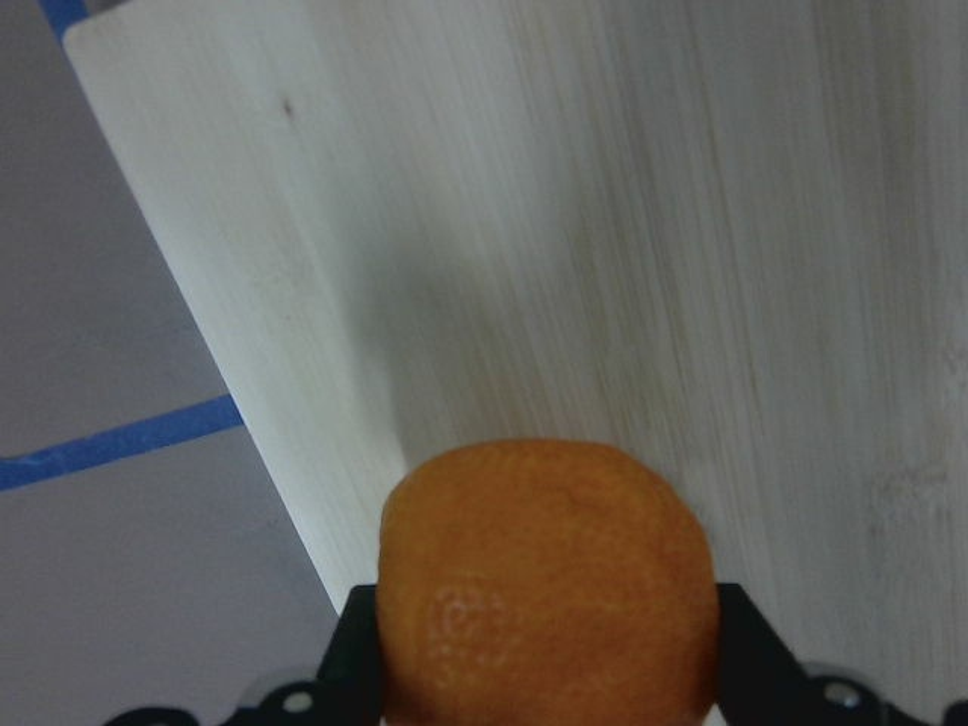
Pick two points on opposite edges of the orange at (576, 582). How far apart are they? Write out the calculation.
Real size: about 6.6 cm
Opposite edges: (378, 582), (714, 582)
Apparent size = 714 - 378 = 336 px
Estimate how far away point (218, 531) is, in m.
0.207
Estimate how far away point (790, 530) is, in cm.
17.2
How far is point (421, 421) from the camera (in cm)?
17.3
